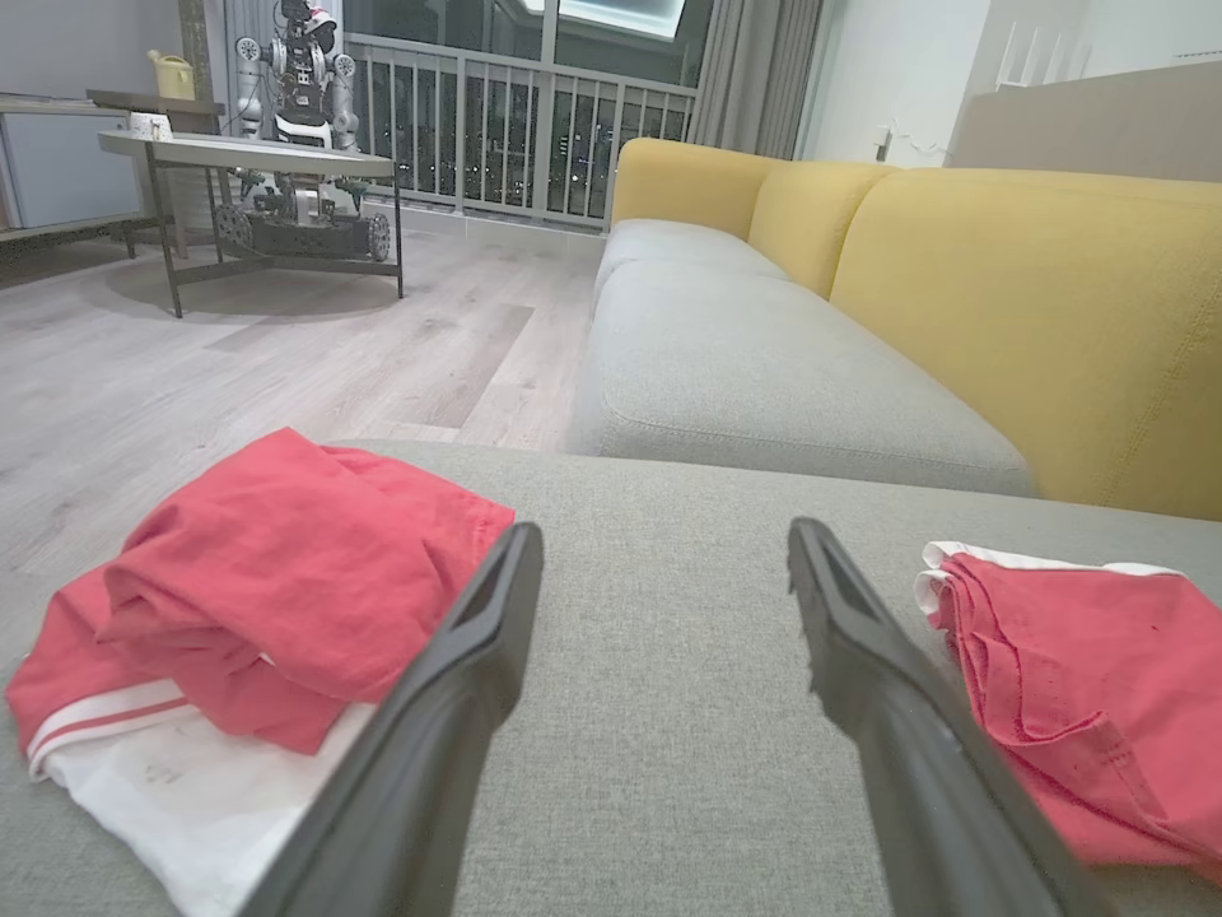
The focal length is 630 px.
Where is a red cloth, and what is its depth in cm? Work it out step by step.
Pixel: (267, 603)
Endpoints: (158, 507), (337, 713)
Apparent size = sqrt((337 - 158)**2 + (713 - 507)**2) = 273 px
Real size ~ 10.1 cm
Depth = focal length * real size / apparent size = 630 * 10.1 / 273 = 23.3 cm
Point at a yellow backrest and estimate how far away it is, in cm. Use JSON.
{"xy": [1161, 322], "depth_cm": 63.1}
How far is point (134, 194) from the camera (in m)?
1.968
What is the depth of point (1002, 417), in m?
0.838
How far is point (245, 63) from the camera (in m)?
2.079
